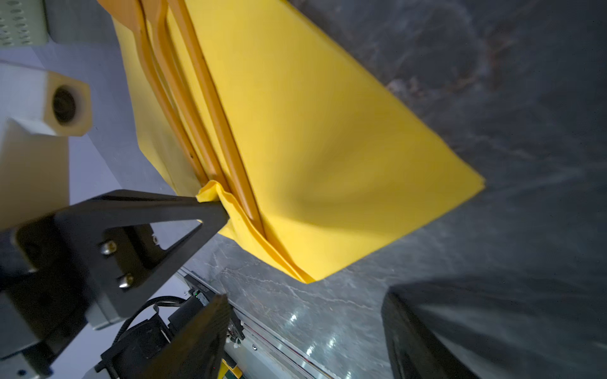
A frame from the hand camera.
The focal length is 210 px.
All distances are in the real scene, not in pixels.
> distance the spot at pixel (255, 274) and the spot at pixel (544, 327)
Best guess: 17.8 cm.
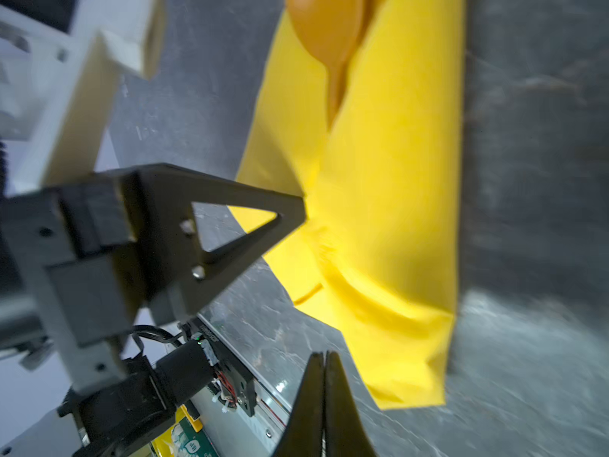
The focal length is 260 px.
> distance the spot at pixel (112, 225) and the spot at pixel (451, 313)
Best guess: 12.6 cm.
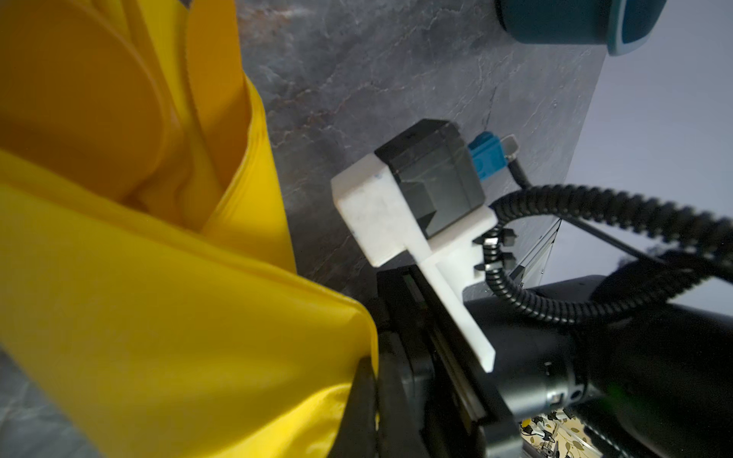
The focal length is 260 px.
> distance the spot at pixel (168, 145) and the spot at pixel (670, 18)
Best guess: 59.6 cm.
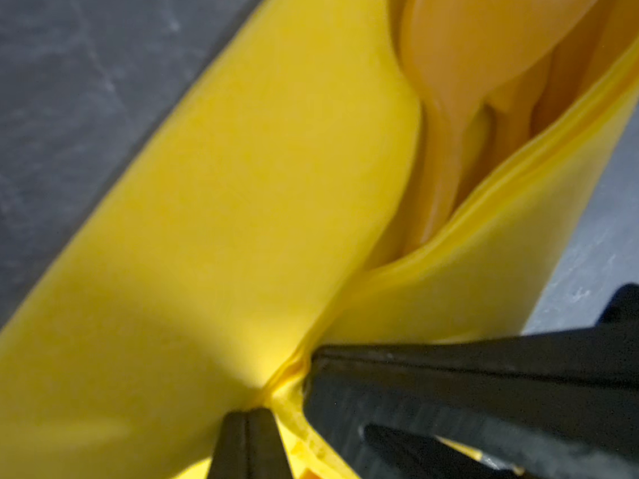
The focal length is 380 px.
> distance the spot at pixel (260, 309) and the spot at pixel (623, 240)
Best guess: 21.3 cm.
